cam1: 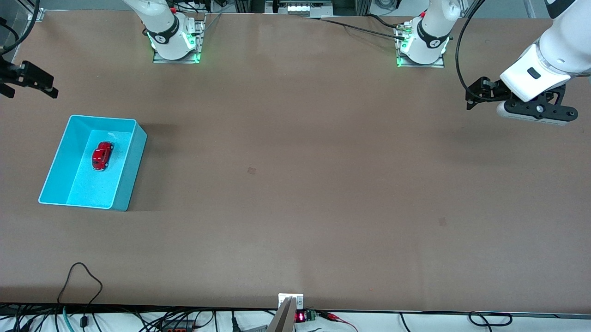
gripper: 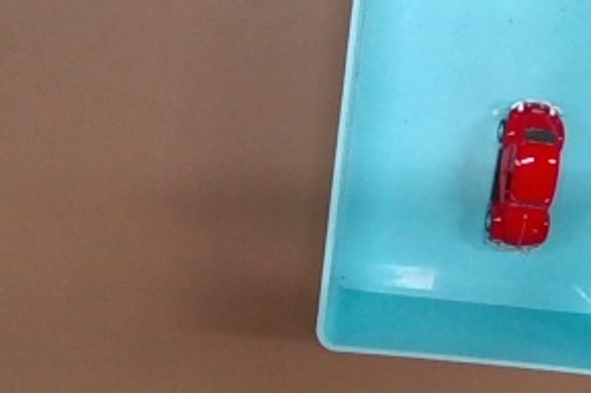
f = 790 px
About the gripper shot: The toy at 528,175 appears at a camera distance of 57.5 centimetres.
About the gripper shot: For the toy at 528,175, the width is 4.6 centimetres.
